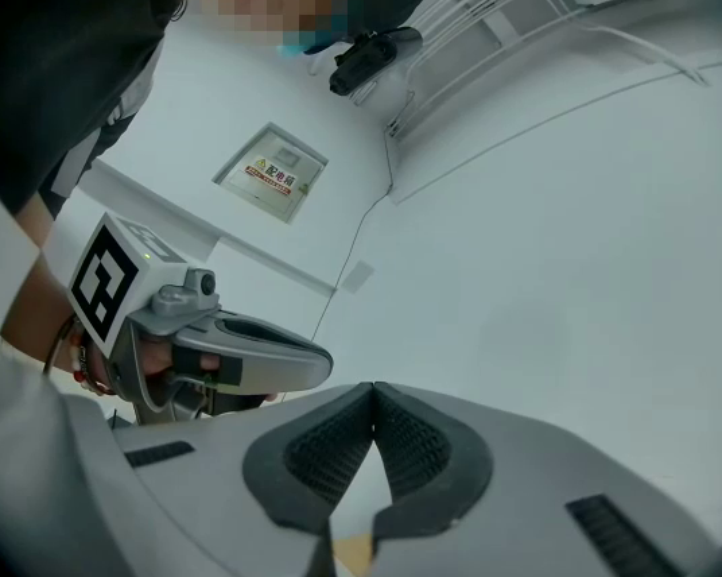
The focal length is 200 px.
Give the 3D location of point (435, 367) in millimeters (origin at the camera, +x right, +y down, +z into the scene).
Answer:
(224, 242, 576)

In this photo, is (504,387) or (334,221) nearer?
(504,387)

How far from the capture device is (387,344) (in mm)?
796

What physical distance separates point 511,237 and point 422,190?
681 mm

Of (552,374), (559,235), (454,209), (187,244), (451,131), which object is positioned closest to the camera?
(552,374)

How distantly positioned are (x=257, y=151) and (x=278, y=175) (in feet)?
0.67

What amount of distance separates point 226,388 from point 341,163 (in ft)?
4.80

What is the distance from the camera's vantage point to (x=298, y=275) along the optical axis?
3.518 ft

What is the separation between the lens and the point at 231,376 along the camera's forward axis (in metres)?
0.10

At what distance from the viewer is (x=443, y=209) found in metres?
0.83

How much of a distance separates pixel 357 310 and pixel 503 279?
29.24 inches

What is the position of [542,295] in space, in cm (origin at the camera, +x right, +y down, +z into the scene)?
(43.6, 2.3, 38.8)

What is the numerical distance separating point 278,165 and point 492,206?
115.0 cm

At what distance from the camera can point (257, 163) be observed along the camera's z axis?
3.253ft

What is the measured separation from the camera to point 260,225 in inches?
37.53

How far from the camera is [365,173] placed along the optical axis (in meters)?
1.34

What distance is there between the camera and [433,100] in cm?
117.2

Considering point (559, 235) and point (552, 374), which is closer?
point (552, 374)

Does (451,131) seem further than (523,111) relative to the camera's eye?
Yes

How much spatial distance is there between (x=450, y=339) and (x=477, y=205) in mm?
512

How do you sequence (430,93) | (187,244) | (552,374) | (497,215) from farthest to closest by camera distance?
(430,93) → (187,244) → (497,215) → (552,374)

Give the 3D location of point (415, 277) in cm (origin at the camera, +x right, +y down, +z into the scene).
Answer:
(22.6, -4.7, 82.1)

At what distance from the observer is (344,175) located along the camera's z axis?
49.06 inches
